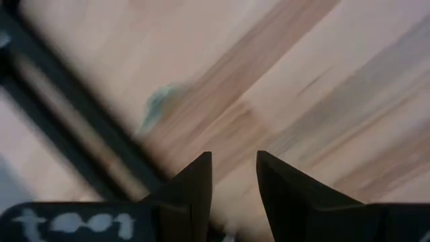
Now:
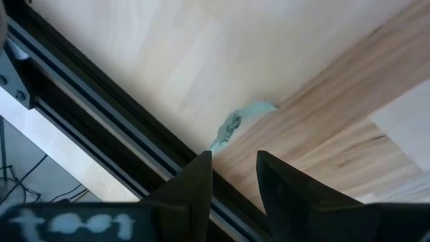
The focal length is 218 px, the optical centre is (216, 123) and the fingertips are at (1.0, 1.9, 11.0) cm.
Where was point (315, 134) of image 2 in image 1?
[212, 110]
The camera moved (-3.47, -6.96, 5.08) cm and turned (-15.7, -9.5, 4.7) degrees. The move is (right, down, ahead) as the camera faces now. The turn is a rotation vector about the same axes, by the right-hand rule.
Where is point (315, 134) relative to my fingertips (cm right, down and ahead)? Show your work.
Match in image 1: (212, 110)
Lens distortion: small
Without the rotation = (212, 110) rotated by (15.7, 9.5, -4.7) degrees = (246, 46)
Disparity in y = 46 − 134 = -88 px
Pixels from centre = 46 − 123 = -77 px
Depth = (focal length × move down − pixels from centre × move ahead) / disparity = (218 × (-6.96) − (-77) × 5.08) / (-88) = (-1517.28 − (-391.16)) / (-88) = -1126.12 / (-88) = 12.8 cm
Right of the camera = (x − centre x) × depth / focal length = (315 − 216) × 12.8 / 218 = 5.8 cm
Down from the camera = (y − centre y) × depth / focal length = (134 − 123) × 12.8 / 218 = 0.6 cm
Offset = (right, down, depth) − fingertips = (5.8, 0.6, 12.8) − (1.0, 1.9, 11.0) = (4.8, -1.3, 1.8) cm
Between the fingers? no
